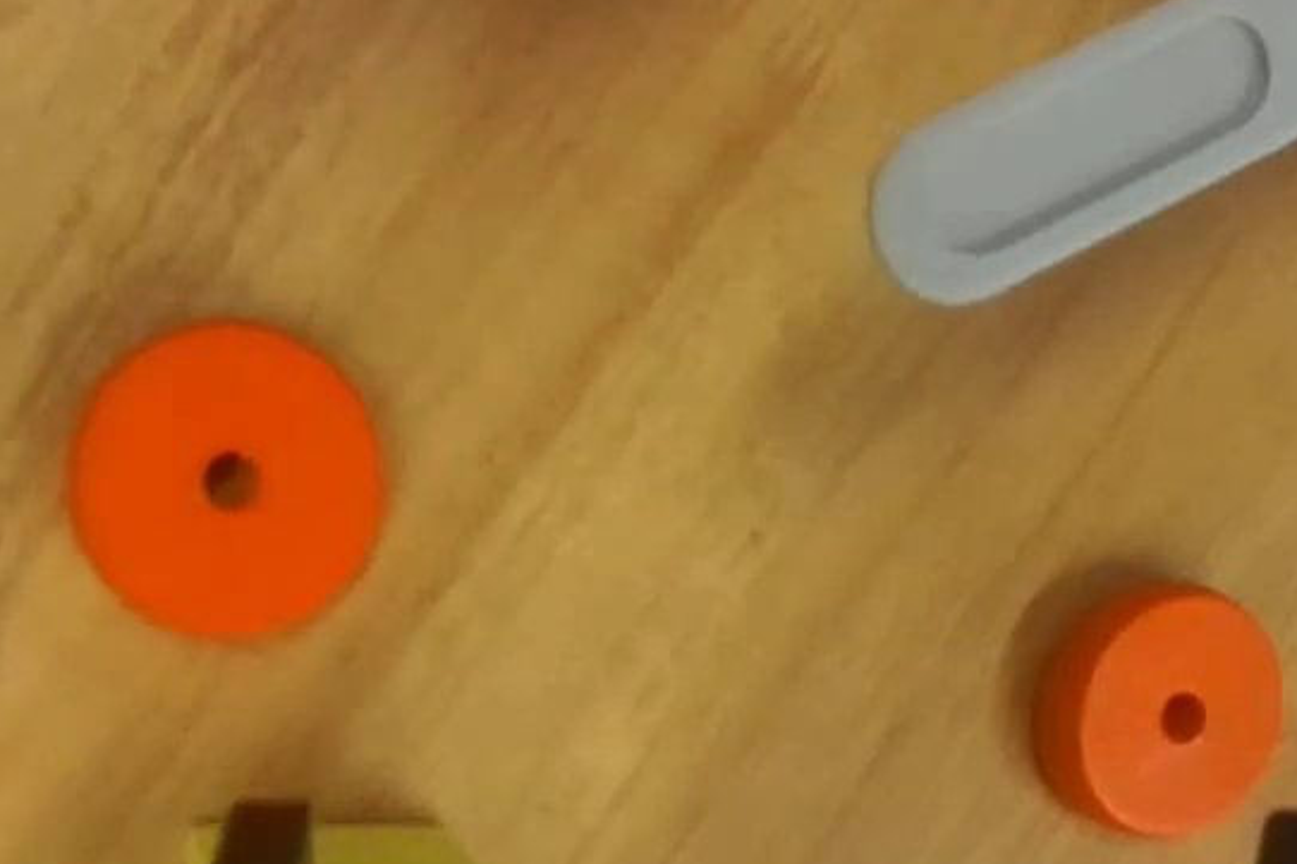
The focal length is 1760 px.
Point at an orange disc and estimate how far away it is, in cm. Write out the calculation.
Pixel: (221, 467)
Opposite edges: (226, 324), (226, 637)
Size in pixels = 637 - 324 = 313 px
Physical size ≈ 3.6 cm
Distance = focal length · physical size / size in pixels = 1760 · 3.6 / 313 = 20.2 cm
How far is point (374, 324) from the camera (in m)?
0.216
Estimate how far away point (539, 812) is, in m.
0.233
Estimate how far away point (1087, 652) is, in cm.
24.7
